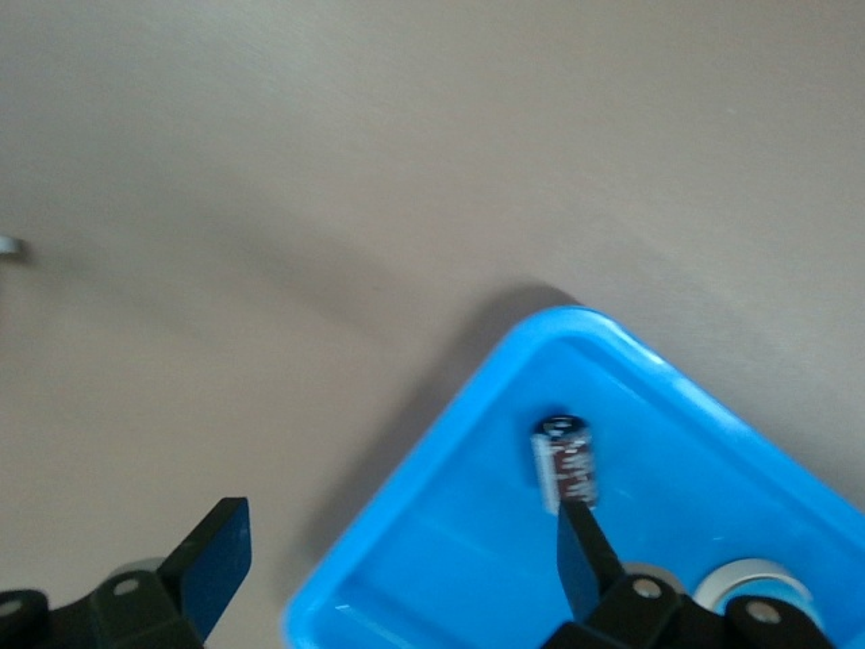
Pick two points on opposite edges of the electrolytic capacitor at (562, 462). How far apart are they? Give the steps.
Real size: about 2.9 cm
Edge pixels: (536, 468), (592, 457)
Size in the image = sqrt((592 - 536)^2 + (468 - 457)^2) = 57 px
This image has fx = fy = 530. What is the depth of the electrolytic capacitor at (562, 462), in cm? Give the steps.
Distance = focal length * real size / size in the image = 530 * 2.9 / 57 = 27.0 cm
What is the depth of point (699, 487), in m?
0.303
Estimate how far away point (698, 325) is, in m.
0.280
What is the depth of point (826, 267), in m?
0.272
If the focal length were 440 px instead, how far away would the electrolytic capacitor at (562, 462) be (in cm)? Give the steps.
Distance = focal length * real size / size in the image = 440 * 2.9 / 57 = 22.4 cm
